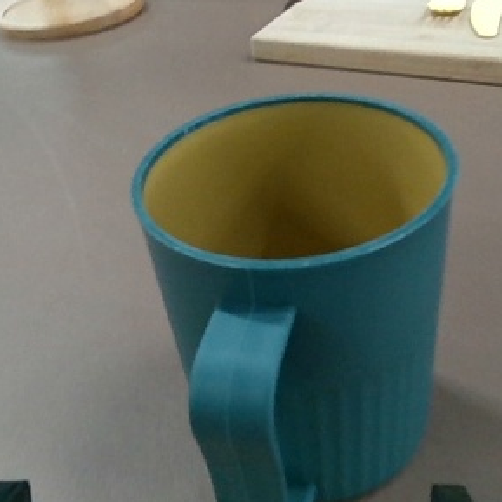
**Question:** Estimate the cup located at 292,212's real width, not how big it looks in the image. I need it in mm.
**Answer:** about 70 millimetres

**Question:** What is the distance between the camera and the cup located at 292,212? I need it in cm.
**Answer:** about 21.8 centimetres

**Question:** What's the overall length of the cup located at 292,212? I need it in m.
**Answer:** about 0.120 metres

